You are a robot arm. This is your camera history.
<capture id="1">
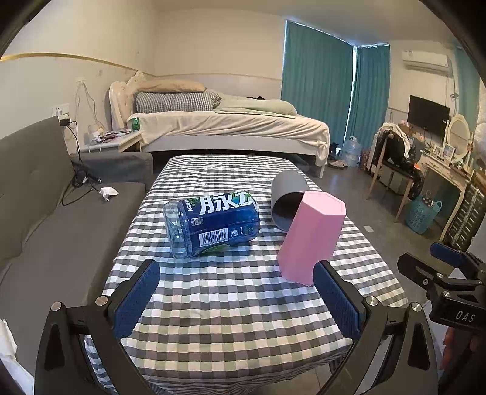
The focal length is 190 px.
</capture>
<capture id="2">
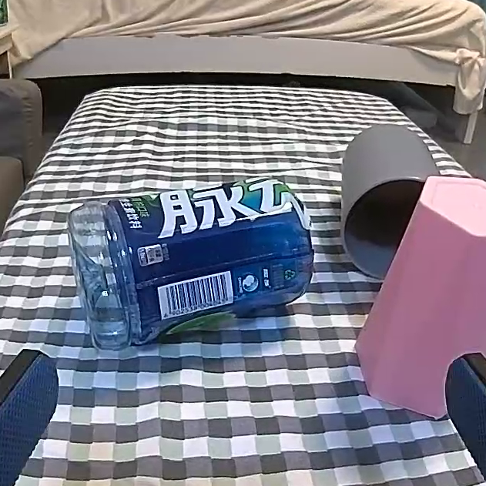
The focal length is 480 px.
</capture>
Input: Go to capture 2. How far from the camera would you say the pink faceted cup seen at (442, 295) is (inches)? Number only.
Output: 6.8
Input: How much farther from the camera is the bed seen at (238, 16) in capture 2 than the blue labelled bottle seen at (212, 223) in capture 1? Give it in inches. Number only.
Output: 52.7
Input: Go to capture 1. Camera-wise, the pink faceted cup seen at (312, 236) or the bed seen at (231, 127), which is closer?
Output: pink faceted cup
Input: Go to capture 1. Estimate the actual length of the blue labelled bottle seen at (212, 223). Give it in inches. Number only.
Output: 4.3
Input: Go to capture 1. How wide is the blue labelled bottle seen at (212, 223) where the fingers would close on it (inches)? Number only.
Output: 2.5
